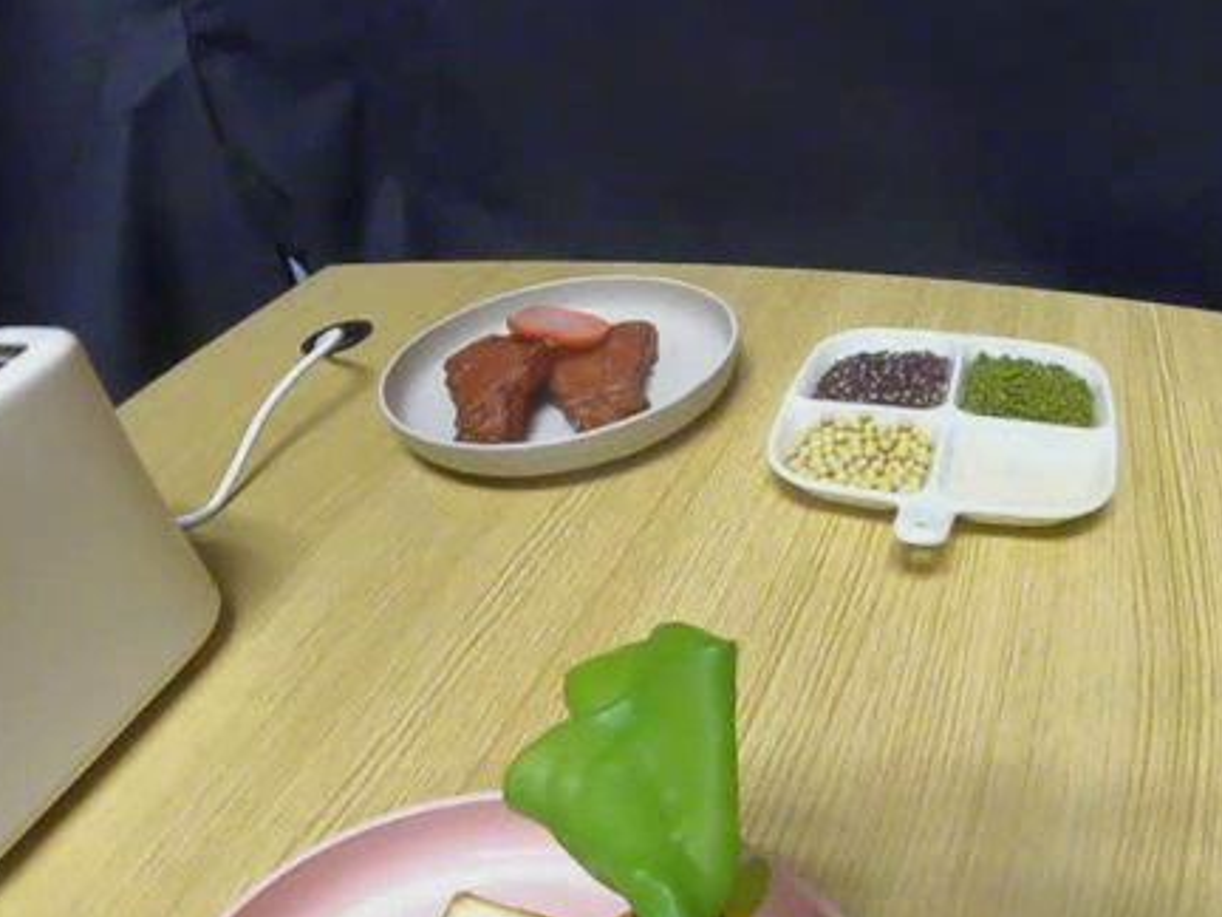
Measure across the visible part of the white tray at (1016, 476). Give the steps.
Physical size ≈ 16.1 cm
Opposite edges: (769, 426), (1116, 455)
Size in the image = √((1116 − 769)² + (455 − 426)²) = 348 px
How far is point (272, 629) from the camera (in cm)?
38.6
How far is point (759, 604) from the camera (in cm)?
35.2
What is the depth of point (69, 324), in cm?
86.0
